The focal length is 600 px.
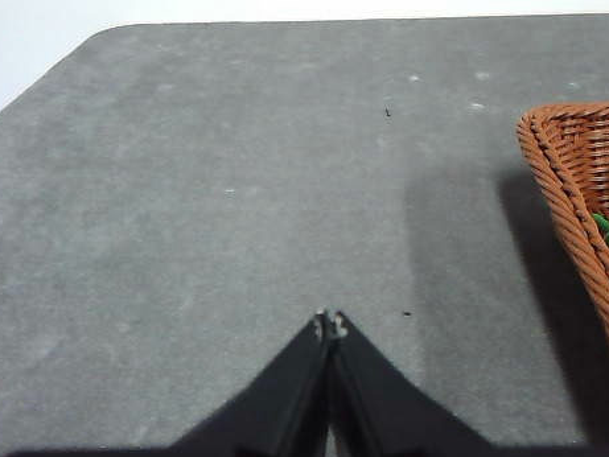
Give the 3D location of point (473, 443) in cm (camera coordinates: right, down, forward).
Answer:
(2.2, 2.8, 7.7)

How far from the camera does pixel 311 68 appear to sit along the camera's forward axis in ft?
2.005

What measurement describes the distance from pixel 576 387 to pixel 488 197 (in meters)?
0.158

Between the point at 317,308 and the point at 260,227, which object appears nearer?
the point at 317,308

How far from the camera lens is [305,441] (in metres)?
0.096

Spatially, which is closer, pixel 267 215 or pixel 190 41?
pixel 267 215

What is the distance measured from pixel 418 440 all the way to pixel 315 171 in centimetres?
36.1

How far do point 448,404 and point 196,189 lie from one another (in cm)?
23.5

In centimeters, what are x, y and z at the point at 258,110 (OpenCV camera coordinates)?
(-4.1, -10.4, 52.7)

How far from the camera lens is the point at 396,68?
0.599 metres

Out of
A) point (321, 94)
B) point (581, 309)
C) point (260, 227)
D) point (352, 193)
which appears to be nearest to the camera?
point (581, 309)

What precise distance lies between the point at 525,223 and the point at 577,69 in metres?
0.286

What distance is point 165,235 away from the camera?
14.76 inches

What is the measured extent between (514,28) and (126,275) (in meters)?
0.550

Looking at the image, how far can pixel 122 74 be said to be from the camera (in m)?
0.621

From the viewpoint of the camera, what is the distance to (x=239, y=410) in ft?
0.294

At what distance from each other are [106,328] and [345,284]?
4.92 inches

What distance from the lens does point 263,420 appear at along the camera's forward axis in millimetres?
86

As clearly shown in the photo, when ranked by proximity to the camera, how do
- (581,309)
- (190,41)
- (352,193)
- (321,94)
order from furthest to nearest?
(190,41), (321,94), (352,193), (581,309)

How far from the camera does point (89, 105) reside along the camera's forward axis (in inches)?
21.81

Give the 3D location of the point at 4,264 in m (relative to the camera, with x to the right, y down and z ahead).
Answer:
(-0.175, 0.021, 0.360)

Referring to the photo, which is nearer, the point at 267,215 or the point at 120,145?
the point at 267,215

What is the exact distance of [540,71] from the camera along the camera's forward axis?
57.1 cm
